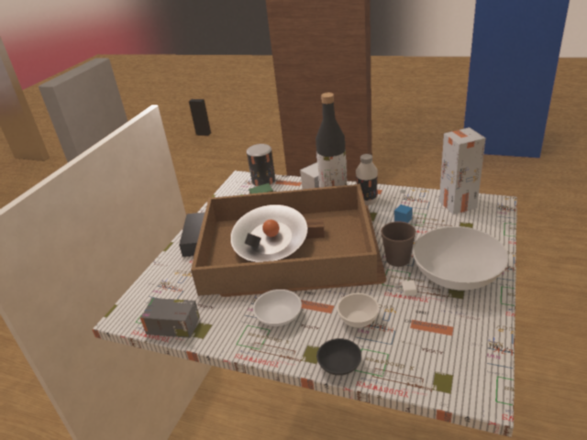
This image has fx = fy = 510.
[request] What depth does the camera see the cube @ 404,214 at? Tell me briefly.
[reply] About 127 centimetres from the camera.
[request] Quick check: how far is the cube @ 404,214 from pixel 420,424? Tell me briefly.
[reply] 96 centimetres
[request] Please report the distance between the lens and the plate @ 270,245. Tell me briefly.
[reply] That's 123 centimetres.
